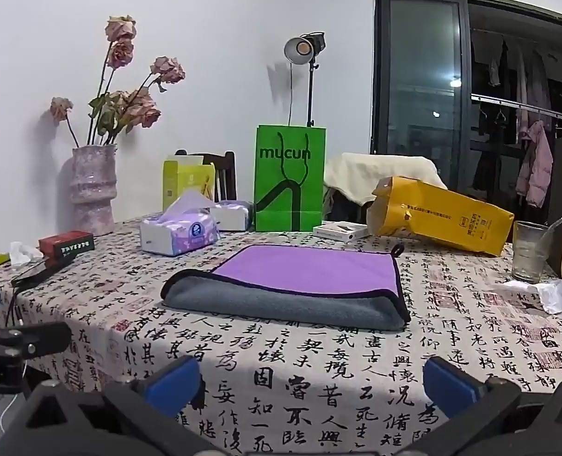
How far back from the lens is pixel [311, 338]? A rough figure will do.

13 in

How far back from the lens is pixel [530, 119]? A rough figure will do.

102 in

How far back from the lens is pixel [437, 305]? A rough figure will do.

16 in

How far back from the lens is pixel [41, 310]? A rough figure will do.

15 in

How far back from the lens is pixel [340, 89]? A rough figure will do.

86 in

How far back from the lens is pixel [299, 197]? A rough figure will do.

34 in

